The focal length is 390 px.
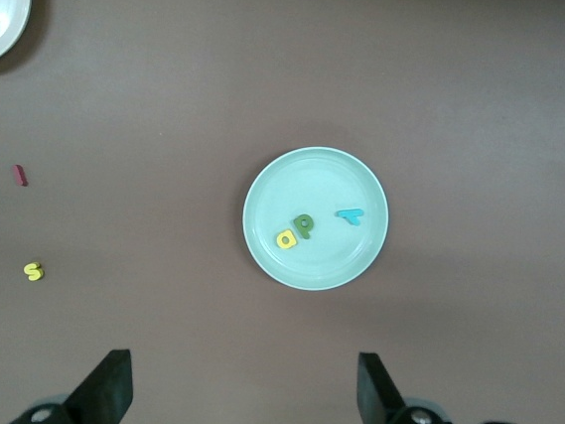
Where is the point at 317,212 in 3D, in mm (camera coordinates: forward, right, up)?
(542, 48, -2)

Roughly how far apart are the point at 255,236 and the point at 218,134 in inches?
5.85

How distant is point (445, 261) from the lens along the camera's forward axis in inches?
22.30

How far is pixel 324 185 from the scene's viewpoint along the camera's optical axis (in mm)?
536

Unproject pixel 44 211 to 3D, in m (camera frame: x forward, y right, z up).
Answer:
(0.529, -0.335, 0.001)

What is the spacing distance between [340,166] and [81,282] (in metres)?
0.406

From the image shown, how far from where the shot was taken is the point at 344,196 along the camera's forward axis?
0.539 meters

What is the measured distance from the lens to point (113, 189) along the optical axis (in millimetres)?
529

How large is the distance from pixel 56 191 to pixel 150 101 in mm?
183

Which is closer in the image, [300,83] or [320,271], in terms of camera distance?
[300,83]

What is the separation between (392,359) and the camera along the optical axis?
0.588 metres

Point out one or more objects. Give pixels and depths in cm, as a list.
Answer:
- green plate (301, 269): 55.0 cm

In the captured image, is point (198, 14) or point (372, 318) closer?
point (198, 14)

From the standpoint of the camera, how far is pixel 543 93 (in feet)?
1.754

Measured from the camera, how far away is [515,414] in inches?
23.98

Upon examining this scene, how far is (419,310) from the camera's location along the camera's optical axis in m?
0.577

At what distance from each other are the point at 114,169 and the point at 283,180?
233 mm

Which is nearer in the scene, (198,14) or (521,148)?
(198,14)
